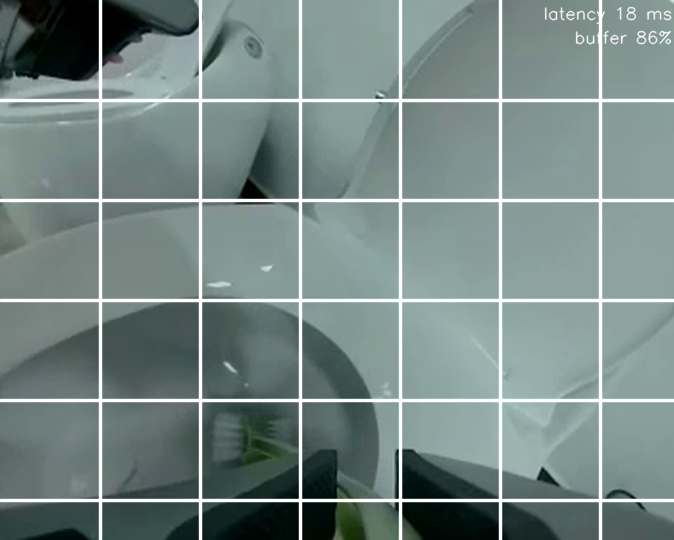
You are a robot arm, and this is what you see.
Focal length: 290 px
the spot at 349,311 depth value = 247 millimetres
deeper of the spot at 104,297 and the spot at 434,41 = the spot at 434,41
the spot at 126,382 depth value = 221 millimetres
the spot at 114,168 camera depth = 505 millimetres
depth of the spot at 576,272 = 201 millimetres
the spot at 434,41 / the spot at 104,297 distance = 389 millimetres
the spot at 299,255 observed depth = 263 millimetres
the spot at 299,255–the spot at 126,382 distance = 194 millimetres
